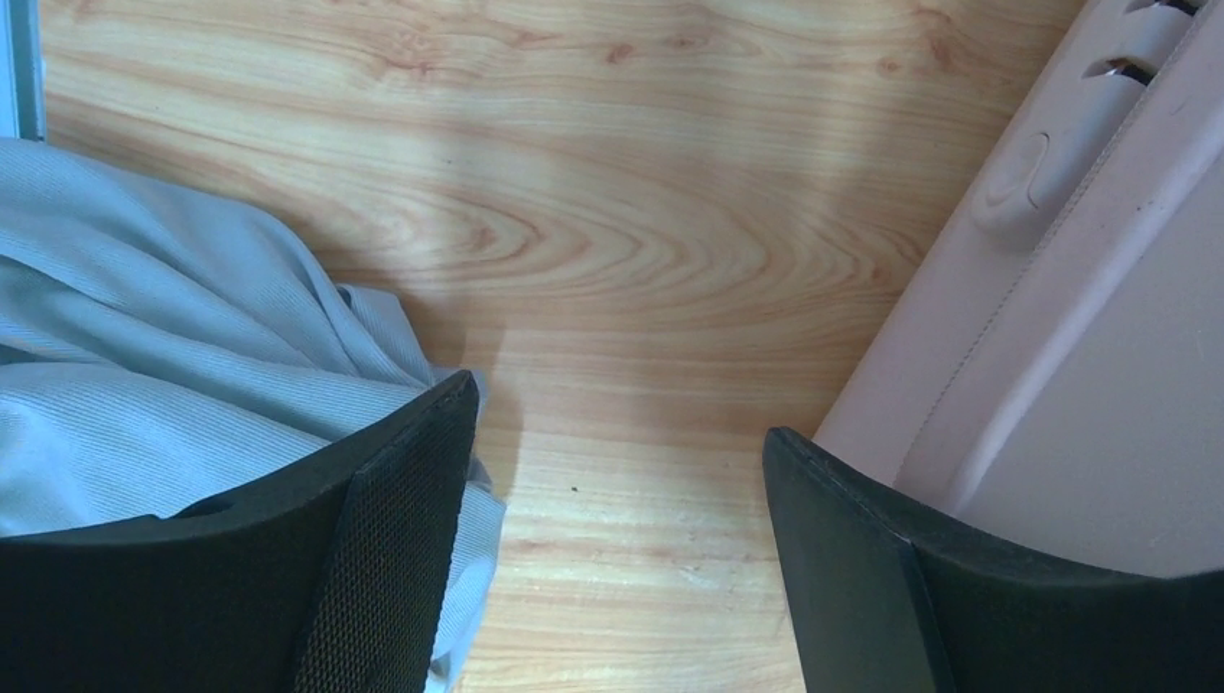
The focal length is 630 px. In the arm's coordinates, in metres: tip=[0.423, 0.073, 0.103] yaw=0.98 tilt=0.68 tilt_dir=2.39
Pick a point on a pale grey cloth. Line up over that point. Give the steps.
Pale grey cloth: at (197, 361)
Where the gripper would land: (595, 355)
Offset right in the image ≈ -0.108 m
Offset up in the image ≈ 0.012 m
Image right, in the arm's axes = (cos(yaw), sin(yaw)) = (cos(0.98), sin(0.98)) = (0.557, 0.830)
Image up, in the arm's axes = (-sin(yaw), cos(yaw)) = (-0.830, 0.557)
Move = offset right * image right + offset up * image up = -0.108 * (0.557, 0.830) + 0.012 * (-0.830, 0.557) = (-0.070, -0.083) m
Target = tip + move = (0.423, 0.073) + (-0.070, -0.083) = (0.353, -0.010) m
Length of the move = sqrt((-0.070)^2 + (-0.083)^2) = 0.109 m
Lined up to begin with (within 0.02 m)? 0.109 >= 0.02, so no
